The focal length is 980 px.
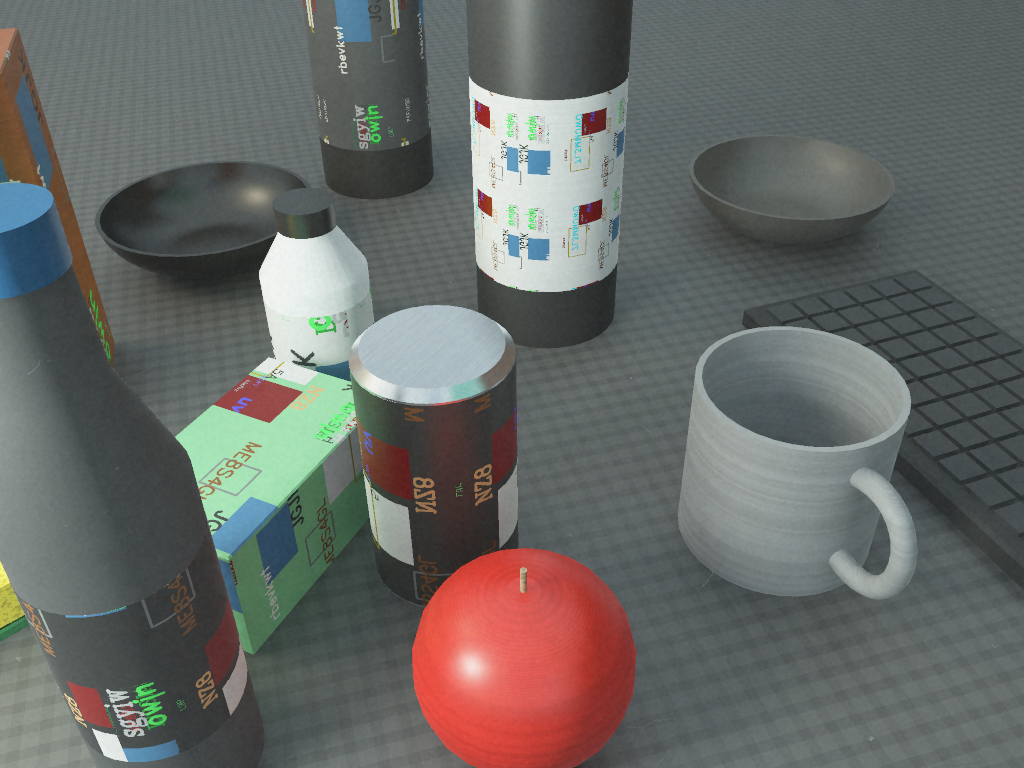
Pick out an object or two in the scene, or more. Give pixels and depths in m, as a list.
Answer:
- bottle [108,528]: 0.275 m
- mug [792,491]: 0.402 m

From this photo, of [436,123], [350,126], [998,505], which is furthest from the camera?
[436,123]

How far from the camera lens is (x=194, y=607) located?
31.0cm

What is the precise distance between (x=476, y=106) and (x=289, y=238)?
0.13 m

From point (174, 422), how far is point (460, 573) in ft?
0.83

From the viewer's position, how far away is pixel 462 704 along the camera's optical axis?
1.085 feet

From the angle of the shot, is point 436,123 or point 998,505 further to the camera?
point 436,123

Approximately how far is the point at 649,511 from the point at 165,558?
0.26 m

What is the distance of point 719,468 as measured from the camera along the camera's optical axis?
418 millimetres

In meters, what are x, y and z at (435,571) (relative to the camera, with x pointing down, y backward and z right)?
(0.079, -0.415, -0.032)

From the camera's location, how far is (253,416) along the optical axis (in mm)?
451

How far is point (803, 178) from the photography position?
0.75 m

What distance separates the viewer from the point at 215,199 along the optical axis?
0.73 meters

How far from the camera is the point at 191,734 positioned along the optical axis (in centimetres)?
33.3

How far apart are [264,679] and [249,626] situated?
23 millimetres

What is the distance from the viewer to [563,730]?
12.95 inches

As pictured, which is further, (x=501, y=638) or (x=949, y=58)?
(x=949, y=58)

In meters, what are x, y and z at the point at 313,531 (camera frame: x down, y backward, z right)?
(0.065, -0.434, -0.088)
